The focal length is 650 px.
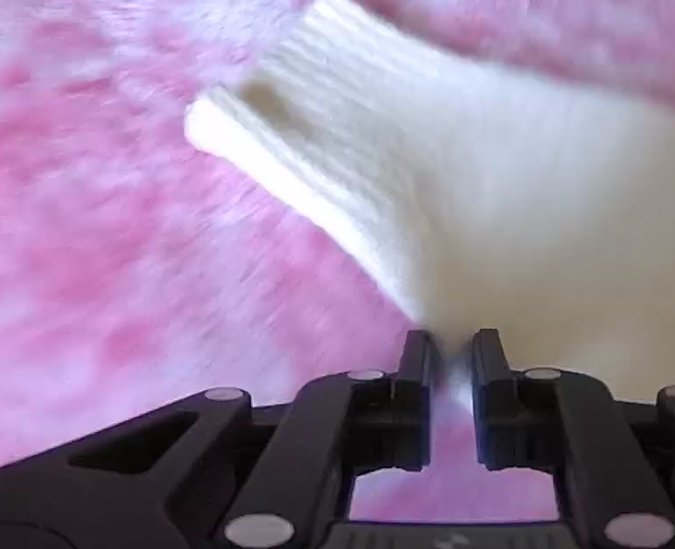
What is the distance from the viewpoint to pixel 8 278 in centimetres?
16.3

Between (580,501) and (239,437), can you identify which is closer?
(580,501)

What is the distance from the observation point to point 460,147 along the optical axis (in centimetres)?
18.8

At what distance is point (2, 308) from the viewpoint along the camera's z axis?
159 millimetres

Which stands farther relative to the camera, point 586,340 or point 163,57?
point 163,57

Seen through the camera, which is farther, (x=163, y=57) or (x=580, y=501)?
(x=163, y=57)

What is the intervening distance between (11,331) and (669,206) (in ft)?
0.652

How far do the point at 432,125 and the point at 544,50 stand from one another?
0.071 meters

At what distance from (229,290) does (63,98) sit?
8.6 centimetres

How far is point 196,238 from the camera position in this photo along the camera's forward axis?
0.175 m

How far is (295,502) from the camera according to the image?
0.236 ft

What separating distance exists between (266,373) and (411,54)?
11.2 centimetres

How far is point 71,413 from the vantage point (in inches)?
5.91

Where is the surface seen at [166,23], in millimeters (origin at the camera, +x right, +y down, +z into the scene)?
(-62, -84, 208)

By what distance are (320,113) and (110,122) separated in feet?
0.216

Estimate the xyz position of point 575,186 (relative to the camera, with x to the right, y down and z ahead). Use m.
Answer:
(0.072, -0.026, 0.187)

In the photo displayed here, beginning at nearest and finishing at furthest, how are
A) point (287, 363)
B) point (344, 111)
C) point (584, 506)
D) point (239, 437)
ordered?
point (584, 506), point (239, 437), point (287, 363), point (344, 111)

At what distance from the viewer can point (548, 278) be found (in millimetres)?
175

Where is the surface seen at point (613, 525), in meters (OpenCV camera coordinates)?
(0.028, 0.028, 0.061)

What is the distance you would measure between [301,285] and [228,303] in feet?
0.065

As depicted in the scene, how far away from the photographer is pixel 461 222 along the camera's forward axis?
179mm

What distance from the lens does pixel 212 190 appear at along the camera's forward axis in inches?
7.13

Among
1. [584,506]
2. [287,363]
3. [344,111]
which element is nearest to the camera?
[584,506]
